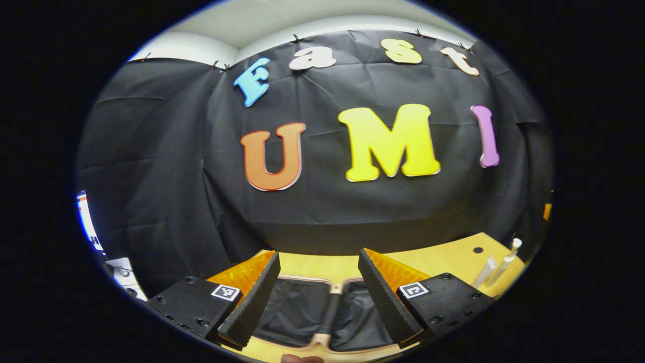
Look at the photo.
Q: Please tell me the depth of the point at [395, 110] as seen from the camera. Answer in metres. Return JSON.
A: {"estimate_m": 0.465}
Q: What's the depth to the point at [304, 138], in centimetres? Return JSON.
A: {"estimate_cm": 55.9}
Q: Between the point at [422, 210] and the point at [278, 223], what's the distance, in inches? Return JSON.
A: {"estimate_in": 21.4}
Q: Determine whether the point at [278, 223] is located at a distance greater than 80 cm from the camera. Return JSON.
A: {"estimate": false}
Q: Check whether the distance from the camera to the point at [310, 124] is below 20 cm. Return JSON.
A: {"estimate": false}
